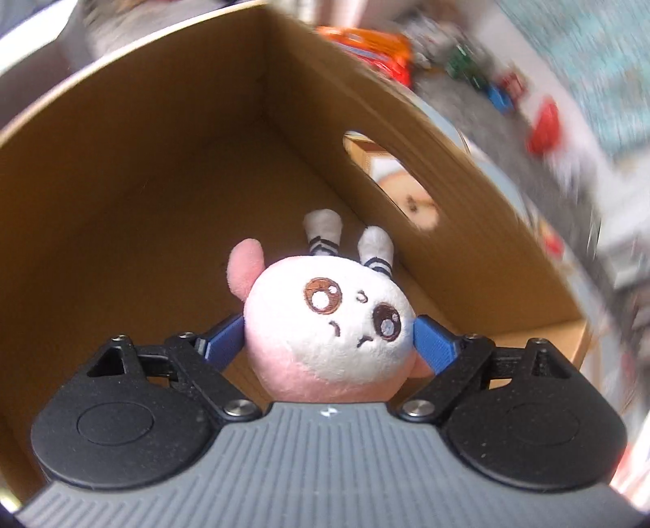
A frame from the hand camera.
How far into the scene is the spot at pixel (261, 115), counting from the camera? 235 millimeters
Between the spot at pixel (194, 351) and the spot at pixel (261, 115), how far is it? 212 millimeters
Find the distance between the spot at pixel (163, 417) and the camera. 50 millimeters
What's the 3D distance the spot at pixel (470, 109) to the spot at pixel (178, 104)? 1269 millimeters
